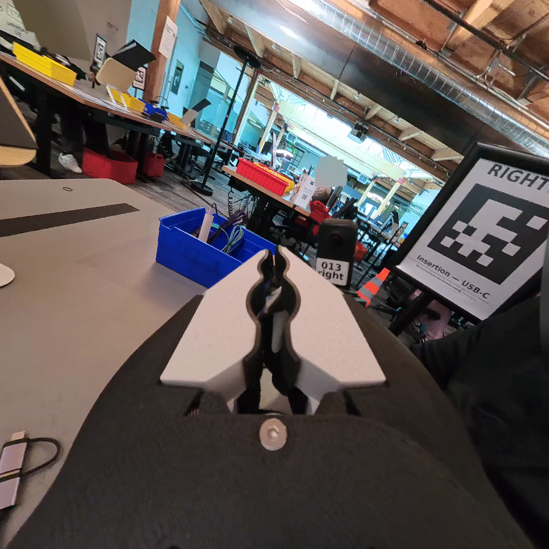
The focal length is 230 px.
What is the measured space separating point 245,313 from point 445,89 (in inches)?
172.31

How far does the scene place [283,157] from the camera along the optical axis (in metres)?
3.605

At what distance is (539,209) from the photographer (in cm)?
42.0

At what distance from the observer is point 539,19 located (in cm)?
248.2

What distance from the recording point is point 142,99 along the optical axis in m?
3.673

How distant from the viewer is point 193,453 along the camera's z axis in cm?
4.6

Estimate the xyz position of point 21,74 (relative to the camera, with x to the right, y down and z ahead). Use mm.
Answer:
(-1904, -1508, 1734)

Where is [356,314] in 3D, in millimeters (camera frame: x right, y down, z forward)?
(30, 15, 85)

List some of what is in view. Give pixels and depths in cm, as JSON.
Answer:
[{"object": "table", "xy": [74, 297], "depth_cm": 34.9}, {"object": "thin black lead", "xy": [58, 449], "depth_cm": 21.1}]

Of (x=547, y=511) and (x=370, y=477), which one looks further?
(x=547, y=511)

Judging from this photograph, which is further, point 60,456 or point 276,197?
point 276,197

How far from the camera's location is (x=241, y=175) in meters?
1.732

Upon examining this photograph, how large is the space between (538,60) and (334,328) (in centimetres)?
503.6

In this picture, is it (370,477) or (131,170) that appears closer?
(370,477)

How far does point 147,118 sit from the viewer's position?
8.100ft

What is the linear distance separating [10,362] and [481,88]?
4.704 metres

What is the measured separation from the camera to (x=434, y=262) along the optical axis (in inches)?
20.87

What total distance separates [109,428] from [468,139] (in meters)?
5.145
